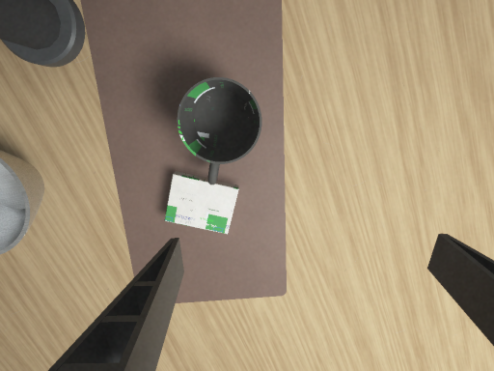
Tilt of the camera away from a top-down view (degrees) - 16 degrees
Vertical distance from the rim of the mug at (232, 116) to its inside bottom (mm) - 66 mm
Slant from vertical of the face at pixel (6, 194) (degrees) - 90 degrees
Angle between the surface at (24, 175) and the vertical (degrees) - 22 degrees
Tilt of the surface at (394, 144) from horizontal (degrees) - 0 degrees
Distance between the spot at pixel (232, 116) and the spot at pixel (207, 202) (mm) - 117 mm
